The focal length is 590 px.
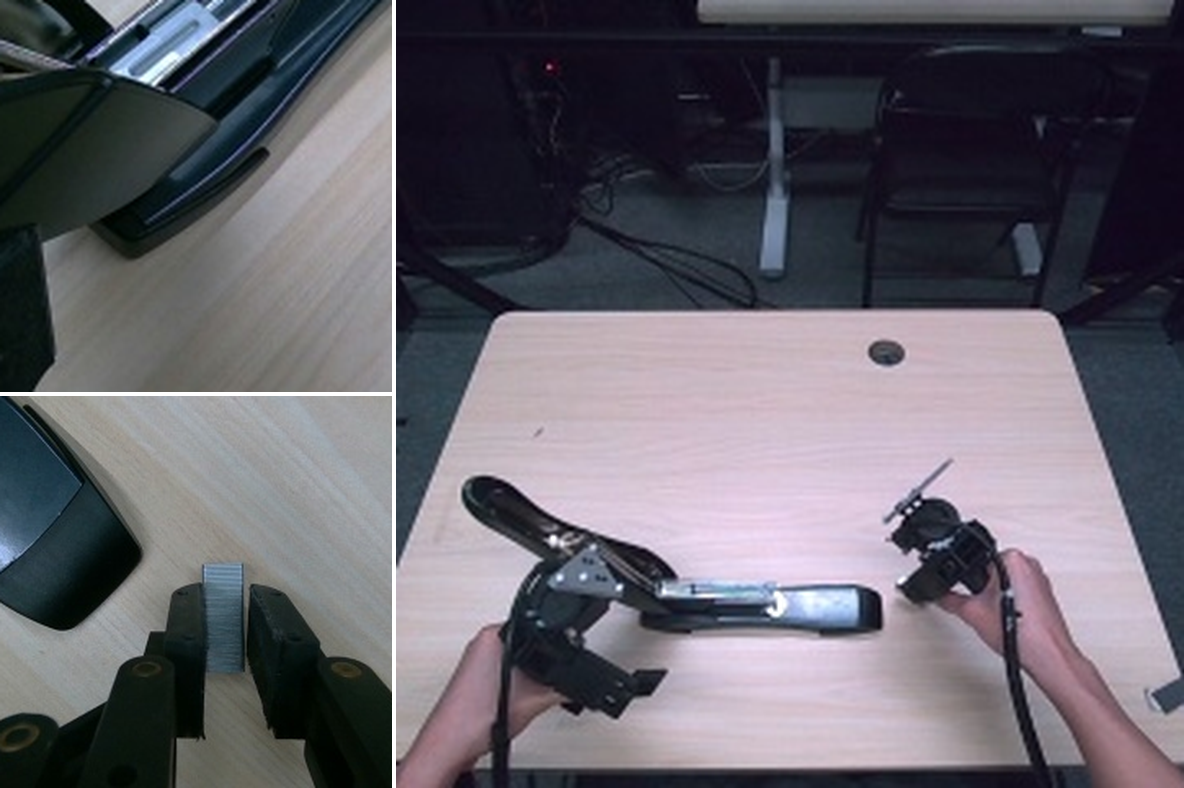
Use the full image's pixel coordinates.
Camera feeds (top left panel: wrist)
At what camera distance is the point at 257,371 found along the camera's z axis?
16.1 cm

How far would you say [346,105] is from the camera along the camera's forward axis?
0.611ft

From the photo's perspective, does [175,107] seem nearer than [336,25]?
Yes

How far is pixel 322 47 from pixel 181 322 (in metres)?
0.092

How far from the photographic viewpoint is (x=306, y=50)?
0.179 meters

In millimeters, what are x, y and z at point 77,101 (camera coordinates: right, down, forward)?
(-16, -13, 90)

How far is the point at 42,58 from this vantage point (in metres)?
0.111

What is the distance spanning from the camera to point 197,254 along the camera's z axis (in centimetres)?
17.2

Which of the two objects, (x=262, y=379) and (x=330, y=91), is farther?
(x=330, y=91)

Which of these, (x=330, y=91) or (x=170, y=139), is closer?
(x=170, y=139)

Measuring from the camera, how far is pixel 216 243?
173 mm

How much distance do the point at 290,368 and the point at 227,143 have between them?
67mm

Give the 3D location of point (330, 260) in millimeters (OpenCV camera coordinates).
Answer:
(40, 19, 171)

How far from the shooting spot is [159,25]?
147 mm

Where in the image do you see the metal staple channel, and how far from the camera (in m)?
(265, 1), 0.152 m

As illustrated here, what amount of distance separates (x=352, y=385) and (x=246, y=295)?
4.0 cm

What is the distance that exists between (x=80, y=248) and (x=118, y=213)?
1.8 cm

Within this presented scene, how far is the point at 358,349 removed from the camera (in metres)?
0.162
